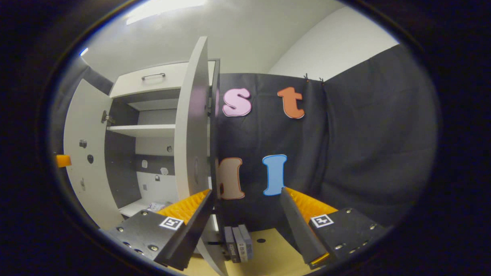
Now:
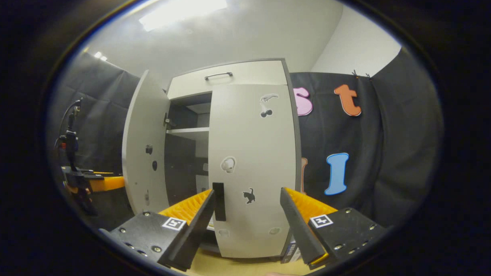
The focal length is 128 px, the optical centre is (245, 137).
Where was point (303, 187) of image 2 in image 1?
[239, 187]
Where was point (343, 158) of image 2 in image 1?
[281, 159]
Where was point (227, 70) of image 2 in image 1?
[162, 71]
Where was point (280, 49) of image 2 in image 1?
[240, 49]
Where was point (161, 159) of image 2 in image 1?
[100, 154]
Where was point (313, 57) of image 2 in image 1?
[270, 62]
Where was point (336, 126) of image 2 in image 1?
[275, 128]
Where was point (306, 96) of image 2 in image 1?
[247, 97]
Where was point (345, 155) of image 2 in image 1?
[283, 156]
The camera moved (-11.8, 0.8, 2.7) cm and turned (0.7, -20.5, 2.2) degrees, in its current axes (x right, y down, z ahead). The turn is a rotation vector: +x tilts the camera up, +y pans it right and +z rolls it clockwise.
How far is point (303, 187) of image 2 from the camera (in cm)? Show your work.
Match in image 1: (239, 187)
Lens distortion: too large to triangulate
Estimated depth ~ 68.4 cm
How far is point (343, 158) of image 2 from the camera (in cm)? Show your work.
Match in image 1: (281, 159)
Lens distortion: too large to triangulate
Estimated depth ~ 62.1 cm
